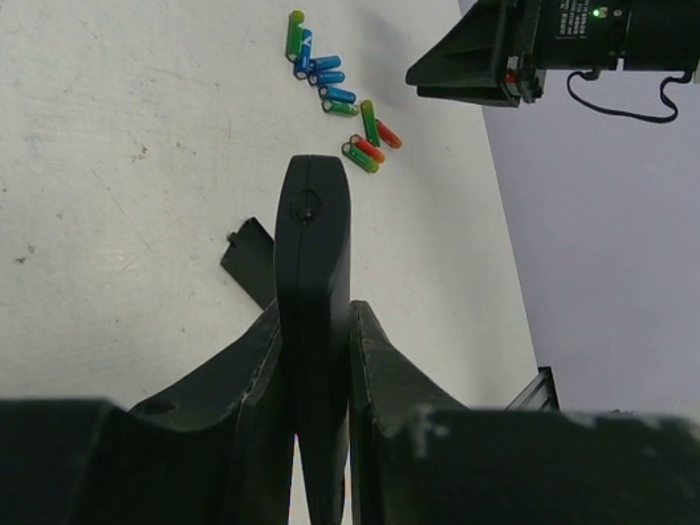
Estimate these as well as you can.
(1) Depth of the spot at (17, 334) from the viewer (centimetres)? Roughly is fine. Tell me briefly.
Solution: Maybe 20 centimeters.
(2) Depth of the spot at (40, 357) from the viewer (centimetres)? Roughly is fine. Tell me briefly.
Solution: Maybe 20 centimeters.
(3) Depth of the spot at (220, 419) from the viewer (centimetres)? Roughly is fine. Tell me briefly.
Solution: Maybe 6 centimeters.
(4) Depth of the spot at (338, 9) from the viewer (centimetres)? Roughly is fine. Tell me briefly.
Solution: Maybe 46 centimeters.
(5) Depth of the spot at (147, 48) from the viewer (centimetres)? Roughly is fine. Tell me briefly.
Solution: Maybe 28 centimeters.
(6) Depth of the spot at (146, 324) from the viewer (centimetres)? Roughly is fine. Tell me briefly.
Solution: Maybe 25 centimeters.
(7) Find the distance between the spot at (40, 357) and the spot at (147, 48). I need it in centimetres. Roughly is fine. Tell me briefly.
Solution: Approximately 17 centimeters.
